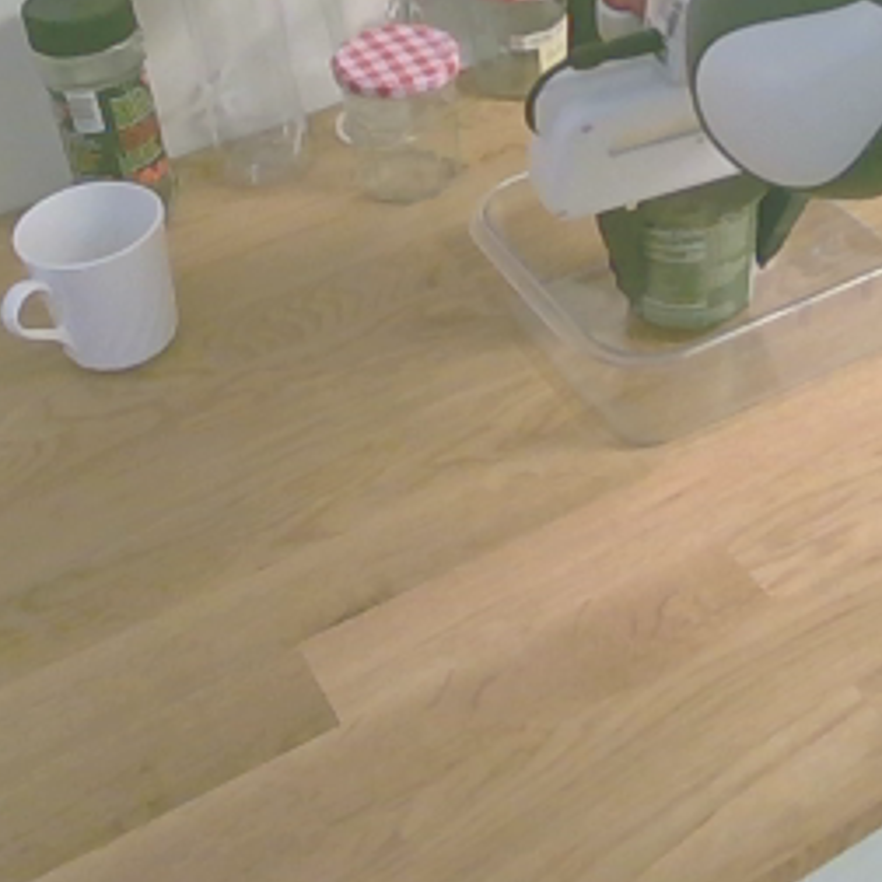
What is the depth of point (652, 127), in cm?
65.7
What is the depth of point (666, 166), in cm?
67.8
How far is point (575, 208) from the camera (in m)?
0.677
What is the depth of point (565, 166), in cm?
65.2
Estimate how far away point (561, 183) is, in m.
0.660
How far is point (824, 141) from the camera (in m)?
0.471
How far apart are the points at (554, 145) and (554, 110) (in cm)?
1.7
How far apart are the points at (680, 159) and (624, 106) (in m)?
0.056
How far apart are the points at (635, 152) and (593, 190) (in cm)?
2.8
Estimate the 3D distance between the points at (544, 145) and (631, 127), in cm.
4.3
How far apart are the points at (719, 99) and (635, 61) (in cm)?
14.8
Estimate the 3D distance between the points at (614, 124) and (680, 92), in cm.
3.4
